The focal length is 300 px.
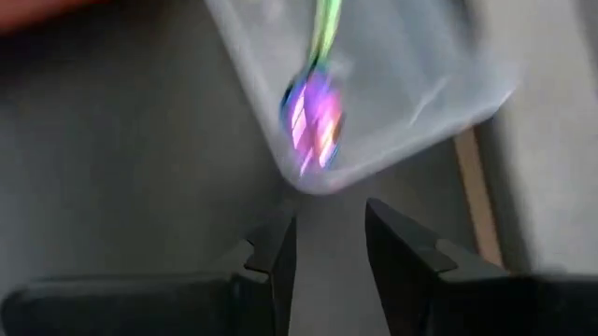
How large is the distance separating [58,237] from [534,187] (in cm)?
38.0

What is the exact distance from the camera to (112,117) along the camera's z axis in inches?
8.91

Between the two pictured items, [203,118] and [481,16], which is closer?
[203,118]

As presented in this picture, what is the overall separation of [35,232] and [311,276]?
20.4 cm

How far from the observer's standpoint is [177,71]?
0.233 metres

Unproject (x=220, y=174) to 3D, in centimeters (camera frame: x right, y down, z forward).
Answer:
(-5.9, 0.4, 23.2)

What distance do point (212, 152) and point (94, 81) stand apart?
0.103 metres

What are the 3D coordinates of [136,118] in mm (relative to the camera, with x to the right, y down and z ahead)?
(-121, -38, 228)

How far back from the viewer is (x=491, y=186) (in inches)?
9.91

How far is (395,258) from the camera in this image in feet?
0.251

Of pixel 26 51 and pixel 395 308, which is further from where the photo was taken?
pixel 26 51

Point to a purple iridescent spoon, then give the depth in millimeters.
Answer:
(313, 118), 212 millimeters

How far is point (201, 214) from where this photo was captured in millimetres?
228

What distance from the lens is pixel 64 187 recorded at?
0.721 feet

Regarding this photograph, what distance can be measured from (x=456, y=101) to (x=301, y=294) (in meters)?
0.181

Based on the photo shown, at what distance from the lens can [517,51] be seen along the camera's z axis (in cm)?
26.3

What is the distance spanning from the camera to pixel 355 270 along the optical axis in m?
0.238
